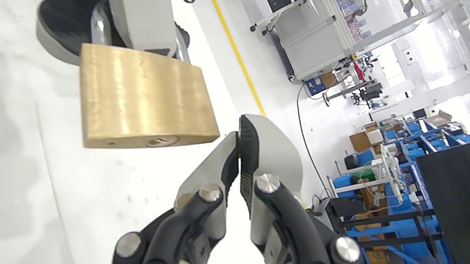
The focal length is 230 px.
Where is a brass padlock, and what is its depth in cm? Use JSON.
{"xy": [144, 105], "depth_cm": 7.0}
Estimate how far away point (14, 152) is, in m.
0.219
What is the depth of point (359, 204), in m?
2.159
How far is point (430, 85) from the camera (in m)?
5.273
